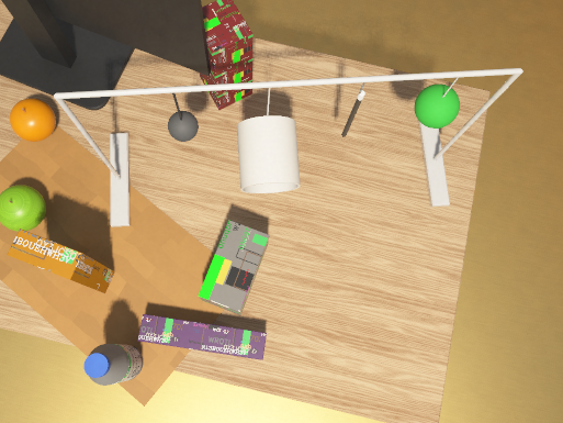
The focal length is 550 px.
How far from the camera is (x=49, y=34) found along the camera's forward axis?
0.845m

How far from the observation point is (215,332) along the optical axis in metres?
0.813

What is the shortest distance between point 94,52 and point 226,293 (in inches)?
19.50

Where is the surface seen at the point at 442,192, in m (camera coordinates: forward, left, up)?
(0.922, -0.268, 0.031)

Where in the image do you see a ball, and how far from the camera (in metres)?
[437,106], 0.698 metres

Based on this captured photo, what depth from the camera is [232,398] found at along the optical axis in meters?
1.441

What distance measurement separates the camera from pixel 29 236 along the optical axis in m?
0.702

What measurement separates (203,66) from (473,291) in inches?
42.53

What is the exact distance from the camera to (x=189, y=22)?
0.707 meters

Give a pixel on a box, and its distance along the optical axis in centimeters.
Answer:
(234, 267), 80.0 centimeters

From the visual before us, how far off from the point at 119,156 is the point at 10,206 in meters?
0.185

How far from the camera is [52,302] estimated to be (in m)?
0.853

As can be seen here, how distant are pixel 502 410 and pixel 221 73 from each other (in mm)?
1193

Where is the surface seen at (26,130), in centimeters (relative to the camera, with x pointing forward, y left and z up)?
(86.4, 40.6, 12.9)

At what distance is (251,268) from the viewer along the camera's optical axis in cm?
80.1

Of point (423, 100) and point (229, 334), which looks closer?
point (423, 100)

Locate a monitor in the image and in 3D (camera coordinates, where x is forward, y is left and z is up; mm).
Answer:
[96, 3], at (753, 255, 285)

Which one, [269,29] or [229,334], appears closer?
[229,334]

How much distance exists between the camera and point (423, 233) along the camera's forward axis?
917 millimetres

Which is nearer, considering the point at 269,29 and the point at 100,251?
the point at 100,251
